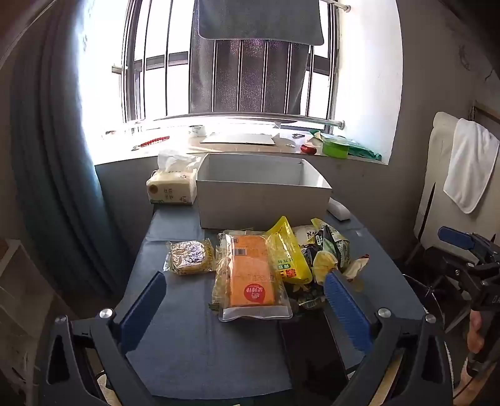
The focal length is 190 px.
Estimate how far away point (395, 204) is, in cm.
75.2
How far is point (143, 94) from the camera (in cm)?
74.8
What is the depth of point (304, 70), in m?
0.770
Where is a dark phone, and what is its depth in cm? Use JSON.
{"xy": [316, 369], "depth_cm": 18.0}
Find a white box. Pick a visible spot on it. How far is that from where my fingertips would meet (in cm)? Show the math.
Where the fingertips would meet: at (245, 266), depth: about 13.1 cm
White box: at (243, 190), depth: about 37.9 cm
Ahead = object depth - fingertip depth = 37.9 - 13.1 = 24.8 cm
Right of the fingertips: about -0.4 cm
Down from the fingertips: about -8.5 cm
Straight-line distance = sqrt(ahead^2 + right^2 + down^2) = sqrt(24.8^2 + (-0.4)^2 + (-8.5)^2) = 26.2 cm
